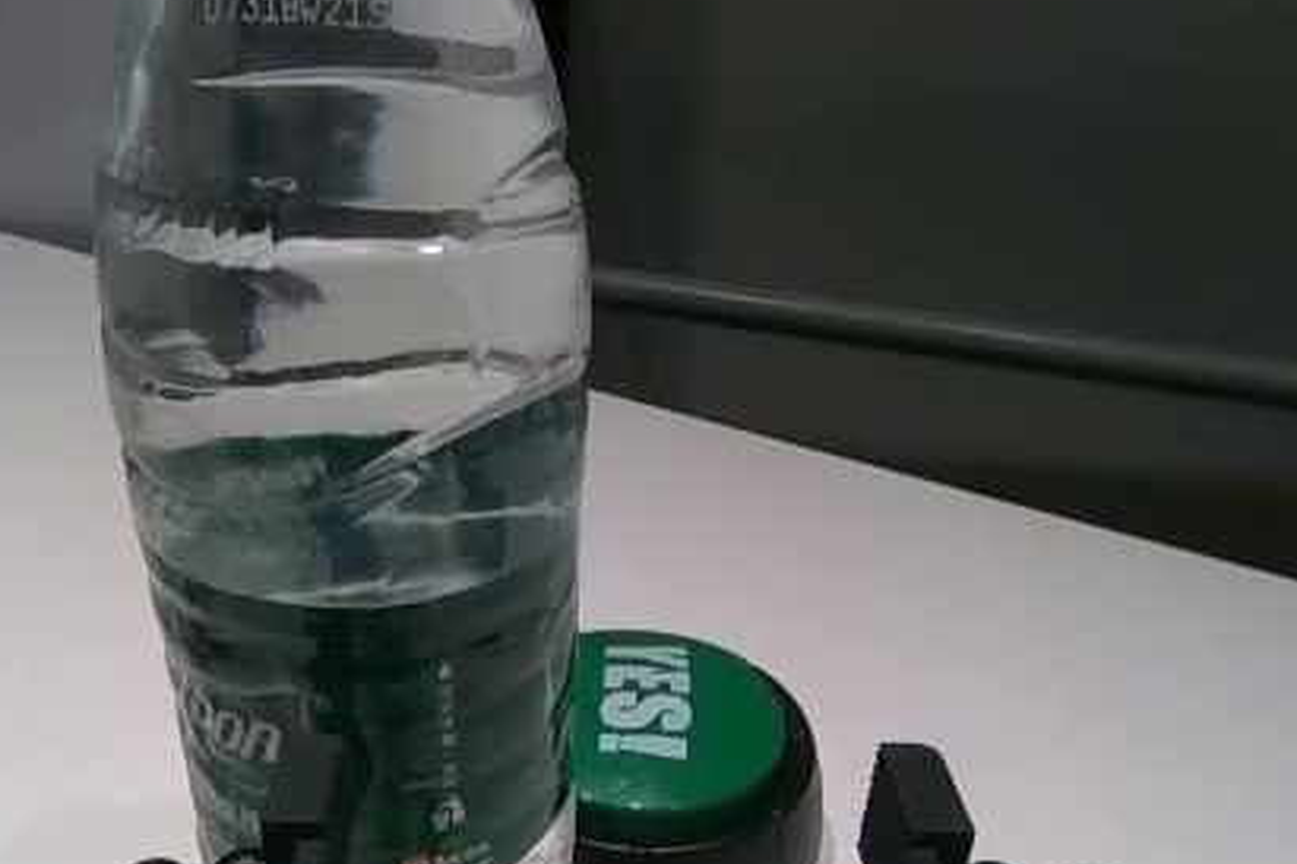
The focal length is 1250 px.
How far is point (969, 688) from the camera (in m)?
0.33
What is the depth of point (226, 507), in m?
0.14
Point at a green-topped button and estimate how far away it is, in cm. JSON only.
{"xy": [684, 776], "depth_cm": 23.9}
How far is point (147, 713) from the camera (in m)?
0.31
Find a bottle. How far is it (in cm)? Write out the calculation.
Pixel: (343, 577)
Opposite edges: (121, 458), (583, 437)
Size in pixels = √((583 − 121)² + (458 − 437)²) = 462 px
Actual size ≈ 5.5 cm
Depth = focal length × actual size / size in pixels = 1250 × 5.5 / 462 = 14.9 cm
